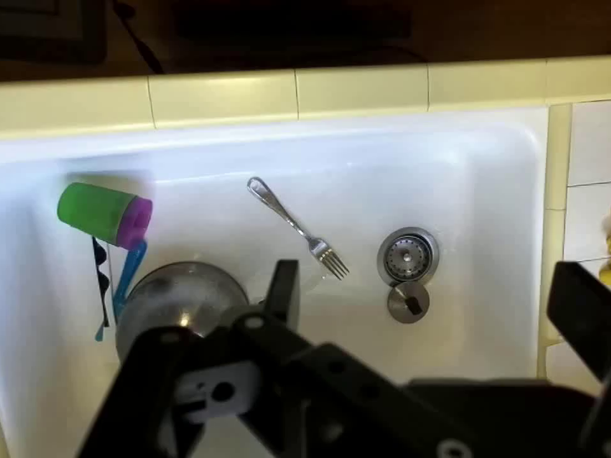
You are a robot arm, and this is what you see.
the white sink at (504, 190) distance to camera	70.5 cm
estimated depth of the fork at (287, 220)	73.8 cm
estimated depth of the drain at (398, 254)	78.4 cm
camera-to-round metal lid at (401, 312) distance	79.6 cm
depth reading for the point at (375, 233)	76.8 cm
